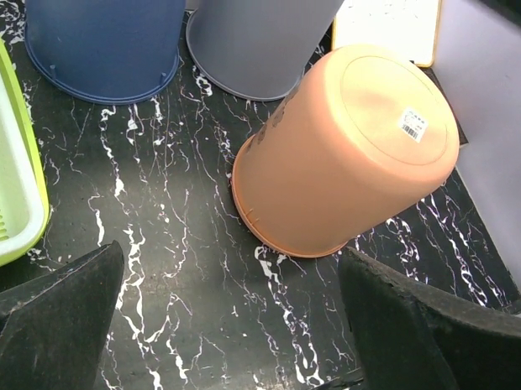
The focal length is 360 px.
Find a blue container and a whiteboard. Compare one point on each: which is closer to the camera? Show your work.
Blue container: pixel (100, 42), depth: about 47.4 cm
Whiteboard: pixel (395, 24), depth: about 80.6 cm
Depths: 47.4 < 80.6
Answer: blue container
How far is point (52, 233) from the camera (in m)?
0.472
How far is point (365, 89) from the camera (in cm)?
40.7
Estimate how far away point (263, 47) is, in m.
0.581
